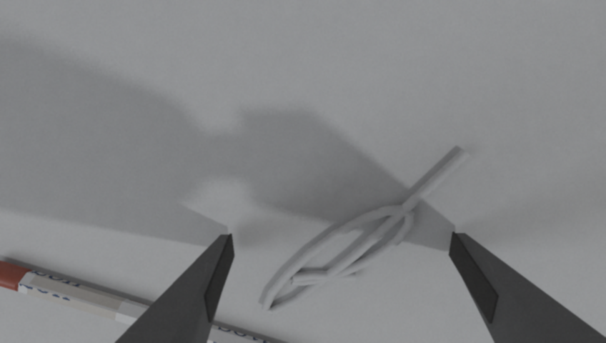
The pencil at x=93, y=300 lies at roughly 5.6 inches from the camera.
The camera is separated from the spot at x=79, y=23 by 4.3 inches.
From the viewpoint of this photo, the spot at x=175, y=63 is 4.4 inches away.
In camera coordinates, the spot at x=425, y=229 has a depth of 5.1 inches.
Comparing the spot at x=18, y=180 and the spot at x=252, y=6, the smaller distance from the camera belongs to the spot at x=252, y=6.
